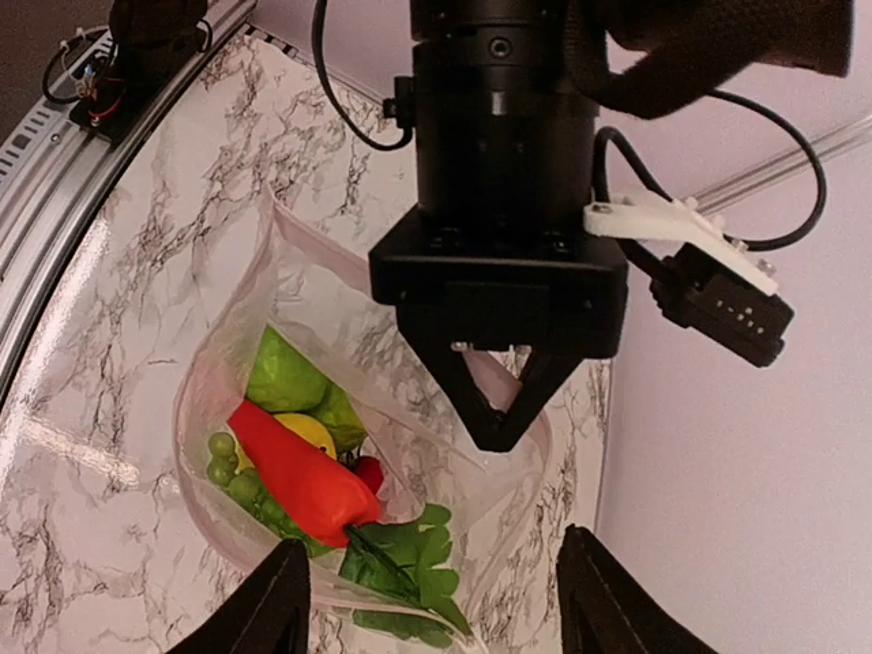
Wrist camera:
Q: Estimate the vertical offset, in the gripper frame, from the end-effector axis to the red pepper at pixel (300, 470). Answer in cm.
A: The up/down move of the end effector in its own frame that lines it up with the red pepper at pixel (300, 470) is 9.5 centimetres down.
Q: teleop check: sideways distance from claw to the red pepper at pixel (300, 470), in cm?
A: 7.0 centimetres left, roughly.
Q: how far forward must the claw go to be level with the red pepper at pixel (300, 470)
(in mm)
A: I'd say 126 millimetres.
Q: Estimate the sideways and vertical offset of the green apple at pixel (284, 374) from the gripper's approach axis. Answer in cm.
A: The gripper should go 10.2 centimetres left and 9.1 centimetres down.
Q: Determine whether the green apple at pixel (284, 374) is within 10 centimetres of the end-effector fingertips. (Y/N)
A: N.
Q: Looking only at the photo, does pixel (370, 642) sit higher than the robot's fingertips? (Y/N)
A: N.
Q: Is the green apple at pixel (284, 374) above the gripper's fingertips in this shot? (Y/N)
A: Y.
